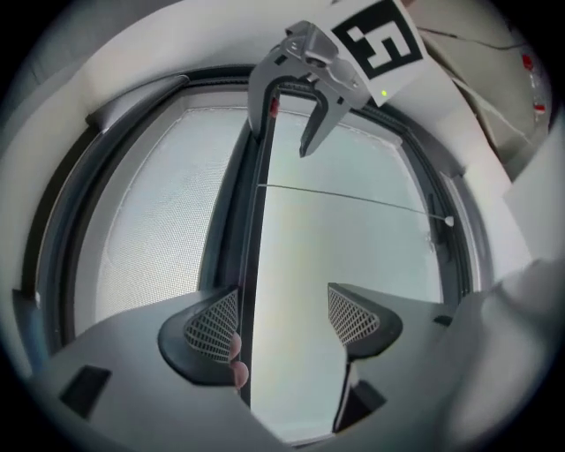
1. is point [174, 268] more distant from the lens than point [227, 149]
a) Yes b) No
b)
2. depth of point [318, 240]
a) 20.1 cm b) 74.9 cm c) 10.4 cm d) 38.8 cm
a)
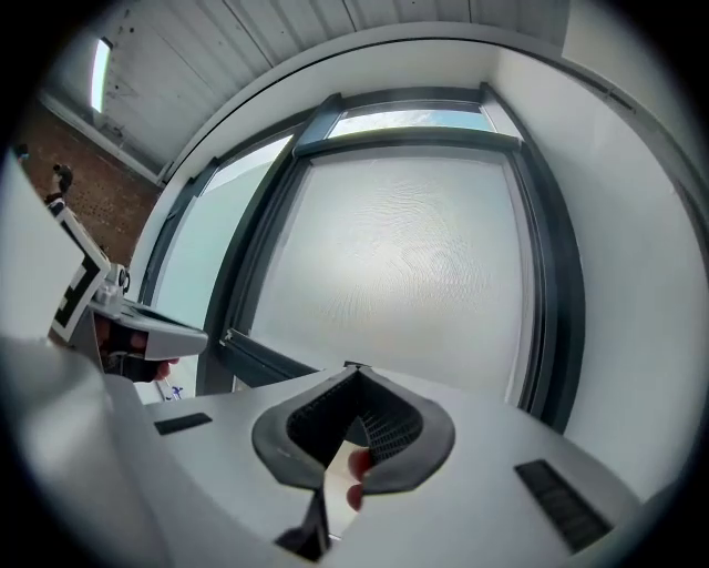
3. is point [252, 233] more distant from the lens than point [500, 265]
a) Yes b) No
a)
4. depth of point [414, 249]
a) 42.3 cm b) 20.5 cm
a)
